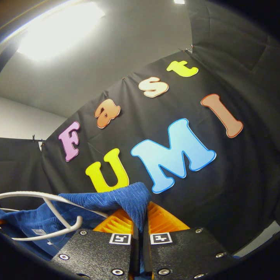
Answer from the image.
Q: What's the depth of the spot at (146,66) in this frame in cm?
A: 85.9 centimeters
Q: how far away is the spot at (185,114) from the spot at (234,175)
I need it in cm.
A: 40.4 centimeters
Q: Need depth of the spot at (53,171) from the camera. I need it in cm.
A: 76.4 centimeters
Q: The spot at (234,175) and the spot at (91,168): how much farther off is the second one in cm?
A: 28.7 centimeters
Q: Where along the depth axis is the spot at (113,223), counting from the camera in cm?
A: 8.6 centimeters
